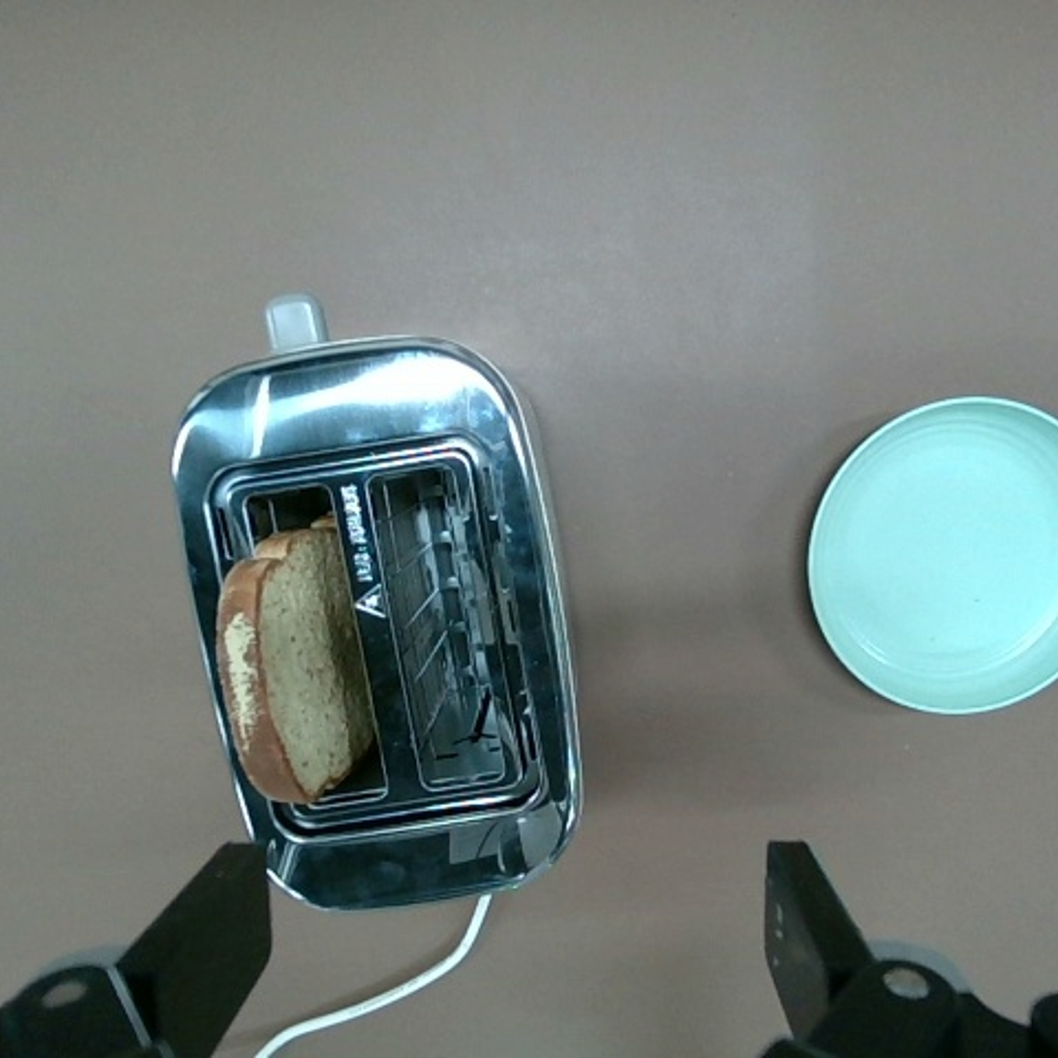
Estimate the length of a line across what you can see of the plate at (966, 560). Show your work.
Actual size ≈ 19.9 cm
Edge pixels: (966, 397), (966, 713)
Size in the image = 713 − 397 = 316 px
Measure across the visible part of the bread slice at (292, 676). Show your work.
Actual size ≈ 10.7 cm
Edge pixels: (267, 538), (315, 798)
Size in the image = √((315 − 267)² + (798 − 538)²) = 264 px
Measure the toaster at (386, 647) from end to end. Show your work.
Actual size ≈ 24.5 cm
Edge pixels: (337, 342), (427, 901)
Size in the image = √((427 − 337)² + (901 − 342)²) = 566 px
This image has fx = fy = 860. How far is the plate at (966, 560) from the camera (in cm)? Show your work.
Distance from the camera = focal length × actual size ÷ size in the image = 860 × 19.9 ÷ 316 = 54.2 cm
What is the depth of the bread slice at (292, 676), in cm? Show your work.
Distance from the camera = focal length × actual size ÷ size in the image = 860 × 10.7 ÷ 264 = 34.9 cm
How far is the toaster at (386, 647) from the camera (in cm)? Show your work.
Distance from the camera = focal length × actual size ÷ size in the image = 860 × 24.5 ÷ 566 = 37.2 cm
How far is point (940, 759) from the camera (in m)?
0.567
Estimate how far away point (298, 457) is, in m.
0.349
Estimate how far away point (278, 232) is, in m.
0.514
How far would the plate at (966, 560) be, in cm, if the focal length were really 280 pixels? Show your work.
Distance from the camera = focal length × actual size ÷ size in the image = 280 × 19.9 ÷ 316 = 17.6 cm
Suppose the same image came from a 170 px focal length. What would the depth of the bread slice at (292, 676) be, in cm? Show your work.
Distance from the camera = focal length × actual size ÷ size in the image = 170 × 10.7 ÷ 264 = 6.9 cm
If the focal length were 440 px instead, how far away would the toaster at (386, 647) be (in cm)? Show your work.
Distance from the camera = focal length × actual size ÷ size in the image = 440 × 24.5 ÷ 566 = 19.0 cm
